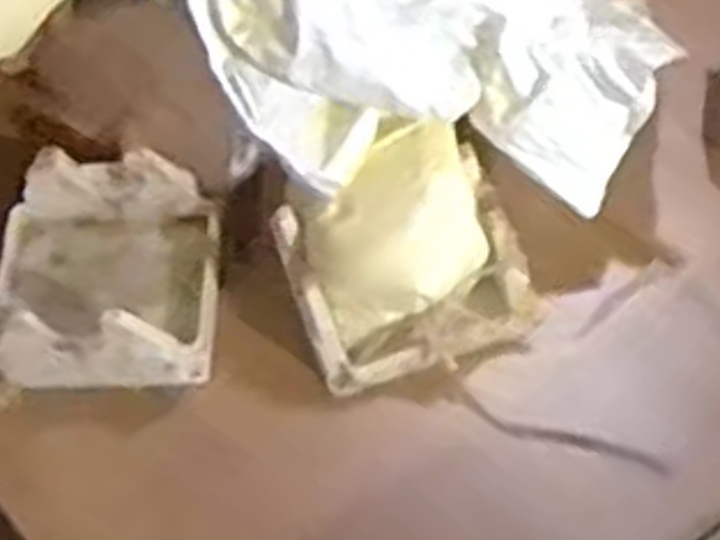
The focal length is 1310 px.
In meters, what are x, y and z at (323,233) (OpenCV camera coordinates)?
(-0.017, -0.017, 0.639)

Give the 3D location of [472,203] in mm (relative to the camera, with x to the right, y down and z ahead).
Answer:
(55, -32, 634)

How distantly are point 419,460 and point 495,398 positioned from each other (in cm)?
4.9

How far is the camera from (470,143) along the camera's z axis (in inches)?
25.97

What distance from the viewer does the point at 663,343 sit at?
0.652 meters

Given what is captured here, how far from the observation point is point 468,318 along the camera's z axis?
2.129ft

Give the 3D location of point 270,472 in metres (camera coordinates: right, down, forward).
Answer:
(-0.043, 0.098, 0.640)

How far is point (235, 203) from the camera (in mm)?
725

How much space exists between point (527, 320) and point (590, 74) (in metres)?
0.125

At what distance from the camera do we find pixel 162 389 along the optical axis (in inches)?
26.60

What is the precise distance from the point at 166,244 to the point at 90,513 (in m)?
0.152

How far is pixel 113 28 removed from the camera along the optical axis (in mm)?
753

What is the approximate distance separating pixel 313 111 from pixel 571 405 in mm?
190

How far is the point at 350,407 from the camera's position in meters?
0.651

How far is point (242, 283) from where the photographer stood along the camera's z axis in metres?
0.716

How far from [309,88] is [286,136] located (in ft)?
0.094

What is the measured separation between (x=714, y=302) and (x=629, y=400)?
75 mm

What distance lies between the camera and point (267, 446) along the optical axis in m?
0.646
